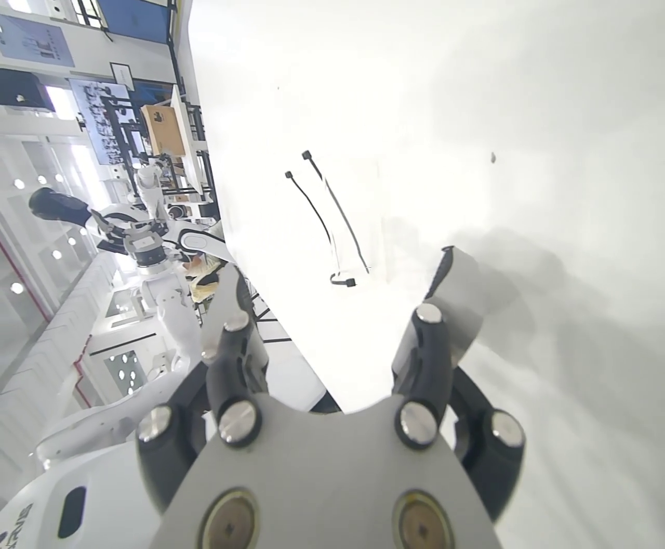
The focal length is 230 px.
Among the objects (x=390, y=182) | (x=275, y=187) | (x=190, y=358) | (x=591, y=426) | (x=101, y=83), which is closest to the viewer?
(x=591, y=426)

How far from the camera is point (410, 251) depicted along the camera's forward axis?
0.146m

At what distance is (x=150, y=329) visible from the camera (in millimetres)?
4038

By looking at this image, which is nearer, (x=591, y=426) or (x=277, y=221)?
(x=591, y=426)

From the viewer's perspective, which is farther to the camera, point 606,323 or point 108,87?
point 108,87

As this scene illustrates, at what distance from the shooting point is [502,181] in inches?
3.76

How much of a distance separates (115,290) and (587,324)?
6059 mm

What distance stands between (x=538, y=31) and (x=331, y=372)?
32.4 centimetres

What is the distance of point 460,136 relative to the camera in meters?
0.106

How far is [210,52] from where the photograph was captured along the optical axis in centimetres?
41.4

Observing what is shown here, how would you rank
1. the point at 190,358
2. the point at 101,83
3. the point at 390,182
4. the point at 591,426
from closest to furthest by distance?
1. the point at 591,426
2. the point at 390,182
3. the point at 190,358
4. the point at 101,83

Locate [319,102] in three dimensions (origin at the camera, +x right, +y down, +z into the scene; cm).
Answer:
(-2.5, -12.7, 19.0)

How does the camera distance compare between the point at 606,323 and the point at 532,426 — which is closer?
the point at 606,323

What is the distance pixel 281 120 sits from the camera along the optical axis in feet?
0.834

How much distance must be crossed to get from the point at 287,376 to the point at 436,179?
623 mm

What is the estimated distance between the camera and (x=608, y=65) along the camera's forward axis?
2.60 inches

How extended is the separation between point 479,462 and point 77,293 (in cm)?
590.6

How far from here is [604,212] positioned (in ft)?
0.242

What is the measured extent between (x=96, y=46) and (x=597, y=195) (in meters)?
6.000

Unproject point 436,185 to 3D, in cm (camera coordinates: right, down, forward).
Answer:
(4.5, -3.8, 12.1)

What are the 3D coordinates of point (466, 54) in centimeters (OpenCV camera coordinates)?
(4.9, -8.5, 9.7)

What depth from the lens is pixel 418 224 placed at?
136 millimetres

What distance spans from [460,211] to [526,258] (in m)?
0.035
